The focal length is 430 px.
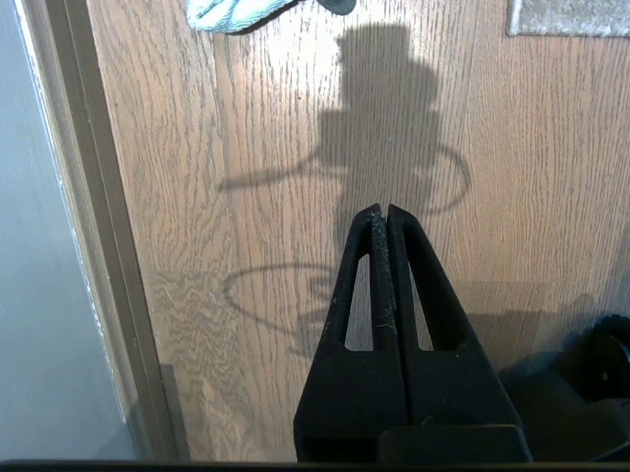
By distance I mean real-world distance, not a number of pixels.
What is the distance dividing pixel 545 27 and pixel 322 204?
27.8 cm

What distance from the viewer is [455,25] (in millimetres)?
398

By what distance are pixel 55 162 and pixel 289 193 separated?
21.9 centimetres

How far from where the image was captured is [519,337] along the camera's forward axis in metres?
0.533

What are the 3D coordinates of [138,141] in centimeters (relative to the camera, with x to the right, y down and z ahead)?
(-18.5, -9.9, 46.8)

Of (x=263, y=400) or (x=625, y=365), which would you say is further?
(x=263, y=400)

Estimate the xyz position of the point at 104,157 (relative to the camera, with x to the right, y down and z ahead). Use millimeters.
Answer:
(-212, -79, 451)

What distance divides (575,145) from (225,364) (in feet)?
1.639

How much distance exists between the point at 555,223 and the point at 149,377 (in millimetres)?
533

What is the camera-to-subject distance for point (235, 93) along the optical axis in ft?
1.446

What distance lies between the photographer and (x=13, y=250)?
0.363 metres

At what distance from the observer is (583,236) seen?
47.1 cm

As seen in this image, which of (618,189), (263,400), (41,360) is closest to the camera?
(41,360)

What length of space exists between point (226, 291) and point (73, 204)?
0.631 ft

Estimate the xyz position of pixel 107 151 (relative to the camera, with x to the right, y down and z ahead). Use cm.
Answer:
(-21.2, -8.6, 45.8)

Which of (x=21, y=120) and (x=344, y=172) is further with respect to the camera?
(x=344, y=172)

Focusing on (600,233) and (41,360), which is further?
(600,233)

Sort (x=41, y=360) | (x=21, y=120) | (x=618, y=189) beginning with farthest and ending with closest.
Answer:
(x=618, y=189) > (x=41, y=360) > (x=21, y=120)

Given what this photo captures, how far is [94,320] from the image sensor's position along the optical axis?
0.478 metres

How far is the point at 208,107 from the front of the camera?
44.8 centimetres

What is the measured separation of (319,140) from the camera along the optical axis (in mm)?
453

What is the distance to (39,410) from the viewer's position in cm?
40.0

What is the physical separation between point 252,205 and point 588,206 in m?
0.375
